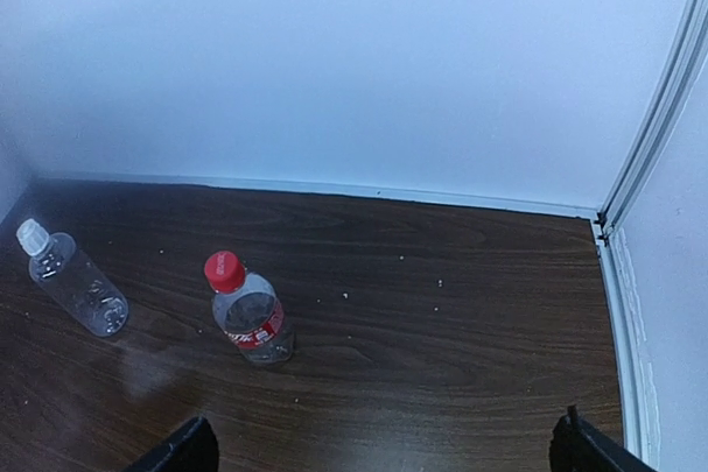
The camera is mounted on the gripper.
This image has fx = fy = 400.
Query: Suppose this photo were printed on window glass so it reads correctly from indoors. Seen from outdoors, is the white cap at (35, 232) to the left or right of the red cap at (224, 269)? Format: JSON
Result: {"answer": "right"}
Query: Wedging a spacer between the red cap at (224, 269) and the white cap at (35, 232), should it be placed just left or right of the white cap at (35, 232) in the image? Format: JSON
Result: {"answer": "right"}
